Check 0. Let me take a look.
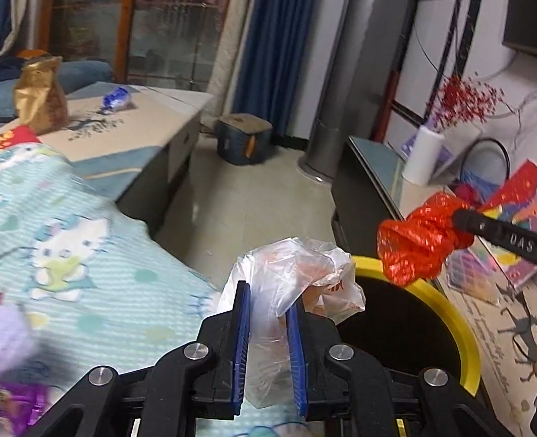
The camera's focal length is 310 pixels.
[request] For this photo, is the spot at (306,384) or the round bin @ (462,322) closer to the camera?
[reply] the spot at (306,384)
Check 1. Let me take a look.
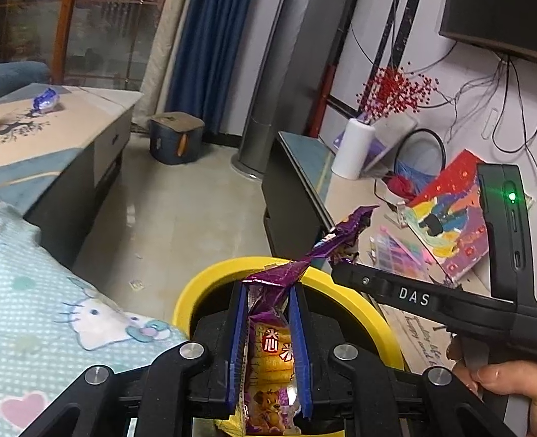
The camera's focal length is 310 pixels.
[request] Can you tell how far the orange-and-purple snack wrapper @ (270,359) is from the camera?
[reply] 102 millimetres
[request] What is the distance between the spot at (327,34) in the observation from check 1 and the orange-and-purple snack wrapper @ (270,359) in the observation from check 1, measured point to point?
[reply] 1817 millimetres
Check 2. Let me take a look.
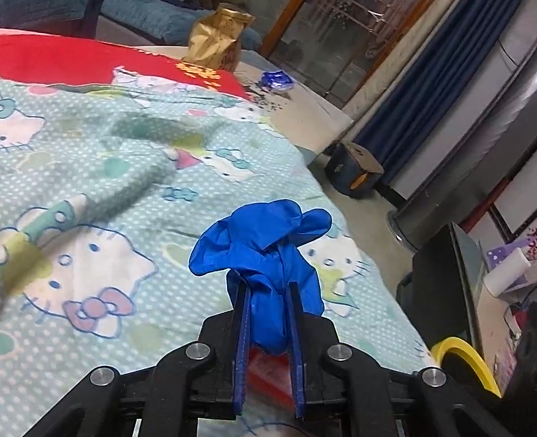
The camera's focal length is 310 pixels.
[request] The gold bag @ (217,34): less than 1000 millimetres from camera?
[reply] yes
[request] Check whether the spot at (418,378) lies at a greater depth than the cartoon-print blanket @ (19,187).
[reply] no
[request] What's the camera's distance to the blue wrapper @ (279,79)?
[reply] 1161 millimetres
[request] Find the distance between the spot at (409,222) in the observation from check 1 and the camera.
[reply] 818 millimetres
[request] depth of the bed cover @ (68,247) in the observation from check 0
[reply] 255 millimetres
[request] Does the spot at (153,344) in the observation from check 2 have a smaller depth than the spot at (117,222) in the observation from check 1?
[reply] yes
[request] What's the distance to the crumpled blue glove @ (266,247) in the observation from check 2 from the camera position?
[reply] 127 millimetres
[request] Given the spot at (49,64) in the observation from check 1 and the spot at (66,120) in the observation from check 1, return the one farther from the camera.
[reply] the spot at (49,64) in the observation from check 1
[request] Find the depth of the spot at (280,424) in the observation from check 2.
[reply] 161 millimetres
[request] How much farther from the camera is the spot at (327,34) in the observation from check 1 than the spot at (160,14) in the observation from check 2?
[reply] 229 millimetres
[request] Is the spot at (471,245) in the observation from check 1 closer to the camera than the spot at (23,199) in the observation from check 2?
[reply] no
